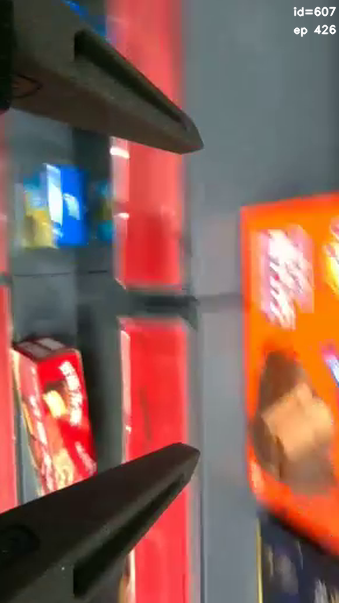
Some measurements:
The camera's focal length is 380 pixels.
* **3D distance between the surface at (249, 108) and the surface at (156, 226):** 9.8 cm
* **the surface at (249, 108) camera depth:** 22.5 cm
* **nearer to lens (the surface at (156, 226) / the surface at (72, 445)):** the surface at (156, 226)
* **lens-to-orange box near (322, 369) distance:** 19.3 cm
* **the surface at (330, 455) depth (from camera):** 19.5 cm
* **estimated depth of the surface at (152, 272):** 21.2 cm
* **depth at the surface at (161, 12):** 19.2 cm
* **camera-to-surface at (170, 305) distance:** 21.7 cm
